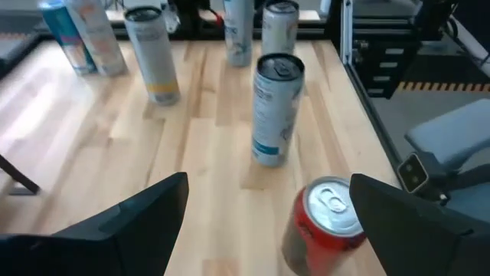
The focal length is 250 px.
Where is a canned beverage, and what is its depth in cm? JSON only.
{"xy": [279, 72], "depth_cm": 26.9}
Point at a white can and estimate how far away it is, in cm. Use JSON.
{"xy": [93, 18], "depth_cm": 43.5}
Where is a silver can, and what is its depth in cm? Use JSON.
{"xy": [274, 31], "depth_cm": 39.1}
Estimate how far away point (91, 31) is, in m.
0.446
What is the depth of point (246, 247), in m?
0.298
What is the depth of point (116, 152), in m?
0.389
